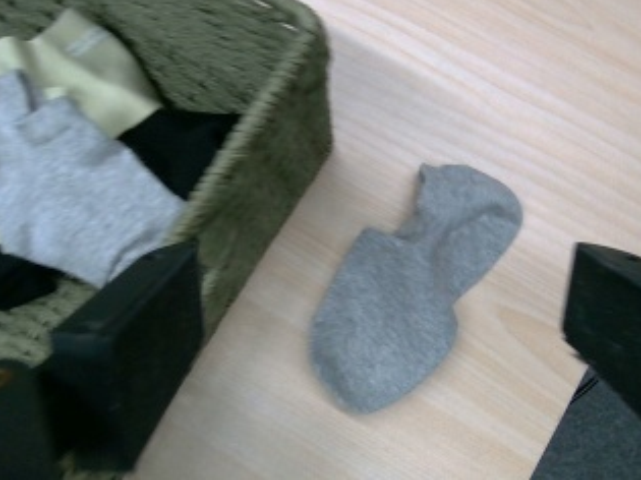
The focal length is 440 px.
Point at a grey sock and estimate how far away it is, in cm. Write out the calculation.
Position in the image: (383, 328)
Edge pixels: (340, 404), (474, 169)
Apparent size = sqrt((474 - 340)**2 + (404 - 169)**2) = 271 px
Actual size ~ 15.2 cm
Depth = focal length * actual size / apparent size = 440 * 15.2 / 271 = 24.7 cm
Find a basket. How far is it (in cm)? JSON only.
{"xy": [228, 47], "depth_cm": 20.0}
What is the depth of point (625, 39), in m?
0.259
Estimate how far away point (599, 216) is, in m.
0.252
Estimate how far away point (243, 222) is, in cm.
18.0
